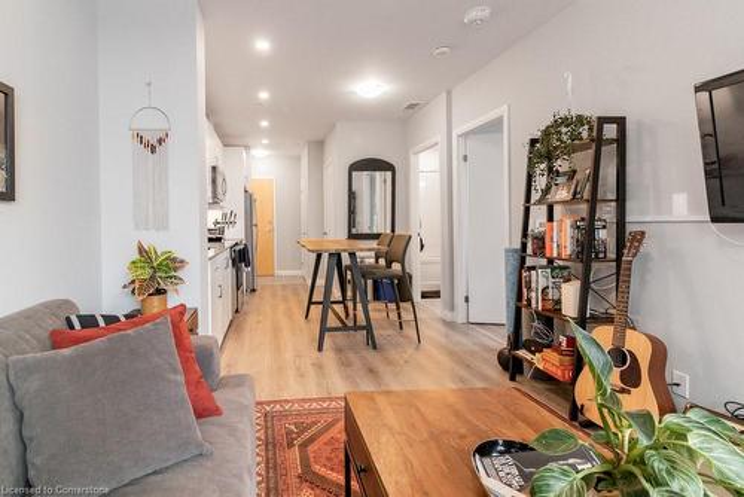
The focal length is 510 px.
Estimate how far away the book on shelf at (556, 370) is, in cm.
298.2
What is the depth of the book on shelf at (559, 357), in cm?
304.6
